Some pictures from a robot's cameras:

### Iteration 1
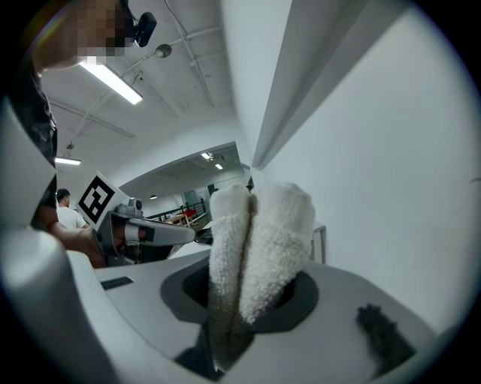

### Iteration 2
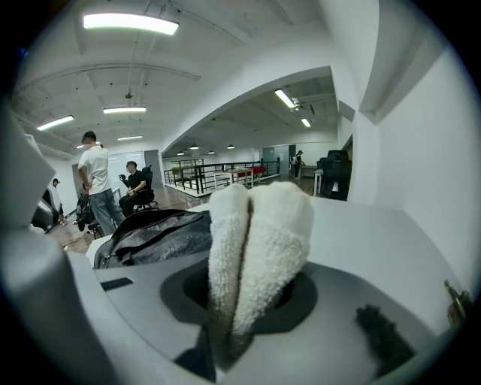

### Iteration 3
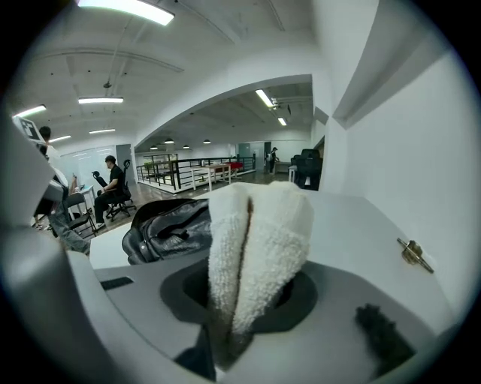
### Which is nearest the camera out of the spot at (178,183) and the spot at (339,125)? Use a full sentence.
For the spot at (178,183) versus the spot at (339,125), closer to the camera is the spot at (339,125).

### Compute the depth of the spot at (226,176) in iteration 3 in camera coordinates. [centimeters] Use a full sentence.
The picture puts the spot at (226,176) in iteration 3 at a depth of 482.9 cm.

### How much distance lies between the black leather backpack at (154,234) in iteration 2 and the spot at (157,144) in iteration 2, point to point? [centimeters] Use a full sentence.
The black leather backpack at (154,234) in iteration 2 and the spot at (157,144) in iteration 2 are 684.1 cm apart.

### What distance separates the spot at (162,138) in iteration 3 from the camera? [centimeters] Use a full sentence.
Looking through the camera, the spot at (162,138) in iteration 3 is about 433.8 cm away.

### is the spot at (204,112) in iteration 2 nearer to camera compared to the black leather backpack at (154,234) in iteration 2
no

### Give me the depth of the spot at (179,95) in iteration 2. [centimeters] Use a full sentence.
From where the picture was taken, the spot at (179,95) in iteration 2 is about 279.7 cm away.

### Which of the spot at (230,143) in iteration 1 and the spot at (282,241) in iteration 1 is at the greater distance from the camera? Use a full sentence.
Ranking the spot at (230,143) in iteration 1 and the spot at (282,241) in iteration 1 by depth, the farther comes out as the spot at (230,143) in iteration 1.

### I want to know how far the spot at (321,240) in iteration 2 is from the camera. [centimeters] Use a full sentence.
The range from the camera to the spot at (321,240) in iteration 2 is 24.9 cm.

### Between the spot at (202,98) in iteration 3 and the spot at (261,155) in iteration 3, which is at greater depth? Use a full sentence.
For the spot at (202,98) in iteration 3 versus the spot at (261,155) in iteration 3, the deeper object is the spot at (261,155) in iteration 3.

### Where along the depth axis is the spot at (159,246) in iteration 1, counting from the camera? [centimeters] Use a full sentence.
The spot at (159,246) in iteration 1 has a depth from the camera of 13.7 cm.

